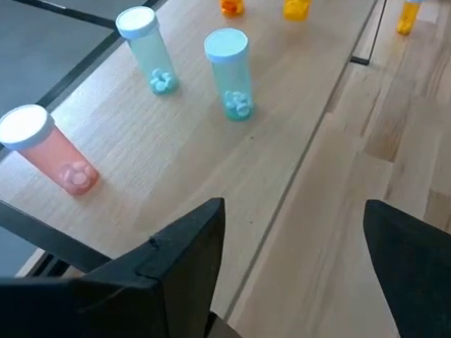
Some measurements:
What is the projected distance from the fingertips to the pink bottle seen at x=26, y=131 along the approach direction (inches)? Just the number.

2.5

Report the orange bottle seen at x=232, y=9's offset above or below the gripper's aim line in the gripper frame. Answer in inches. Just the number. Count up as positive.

3.2

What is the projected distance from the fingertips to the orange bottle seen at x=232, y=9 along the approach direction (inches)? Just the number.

9.6

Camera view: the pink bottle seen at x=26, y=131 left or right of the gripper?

left

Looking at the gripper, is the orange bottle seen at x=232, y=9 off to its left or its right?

left

